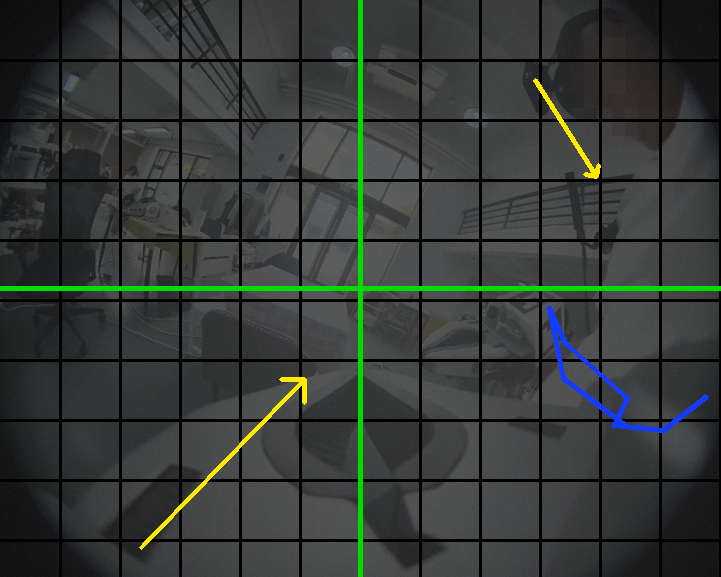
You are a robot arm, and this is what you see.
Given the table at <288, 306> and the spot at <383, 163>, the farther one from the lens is the spot at <383, 163>.
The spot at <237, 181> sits 3.37m from the camera.
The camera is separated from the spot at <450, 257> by 4.34m.
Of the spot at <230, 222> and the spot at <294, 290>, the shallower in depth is the spot at <294, 290>.
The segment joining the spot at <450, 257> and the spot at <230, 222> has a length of 5.58m.
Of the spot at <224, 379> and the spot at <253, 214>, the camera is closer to the spot at <224, 379>.
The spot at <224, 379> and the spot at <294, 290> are 0.68m apart.
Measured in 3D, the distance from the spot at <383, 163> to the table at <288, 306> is 4.81m.
